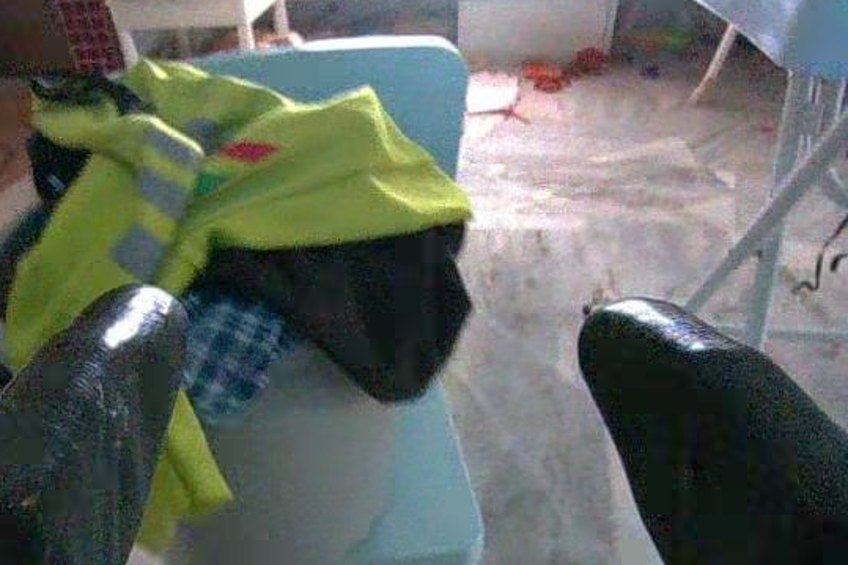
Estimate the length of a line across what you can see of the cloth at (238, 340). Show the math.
True span ≈ 5.9 cm
Edge pixels: (237, 297), (242, 415)
Span in pixels = √((242 − 237)² + (415 − 297)²) = 118 px
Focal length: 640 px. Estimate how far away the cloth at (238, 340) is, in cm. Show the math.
Depth = focal length × true span / span in pixels = 640 × 5.9 / 118 = 32.0 cm
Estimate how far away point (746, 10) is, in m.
0.363
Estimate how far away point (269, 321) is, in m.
0.318
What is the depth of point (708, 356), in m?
0.076
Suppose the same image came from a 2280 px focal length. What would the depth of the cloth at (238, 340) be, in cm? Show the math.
Depth = focal length × true span / span in pixels = 2280 × 5.9 / 118 = 114.0 cm
